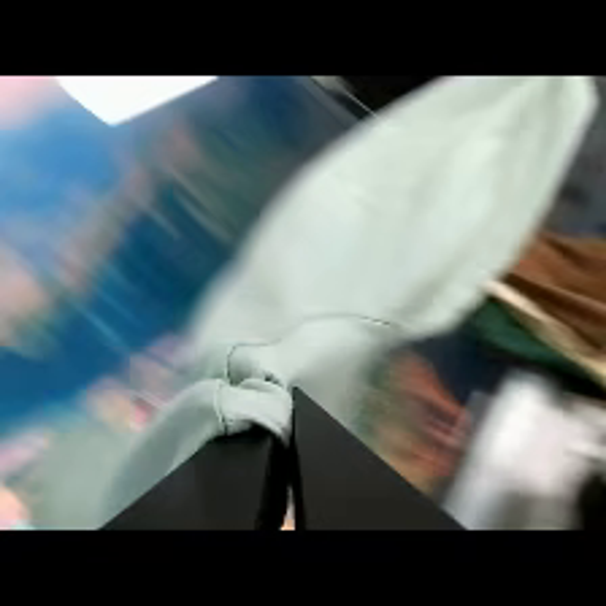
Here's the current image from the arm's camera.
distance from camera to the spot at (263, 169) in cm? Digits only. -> 108.6
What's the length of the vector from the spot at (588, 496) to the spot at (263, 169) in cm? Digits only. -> 68.2
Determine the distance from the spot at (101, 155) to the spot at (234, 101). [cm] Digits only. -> 30.9
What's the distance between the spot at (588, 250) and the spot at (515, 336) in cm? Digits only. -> 20.4
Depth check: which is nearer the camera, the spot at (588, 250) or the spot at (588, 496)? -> spot at (588, 496)
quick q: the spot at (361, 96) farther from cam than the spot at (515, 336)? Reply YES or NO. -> YES
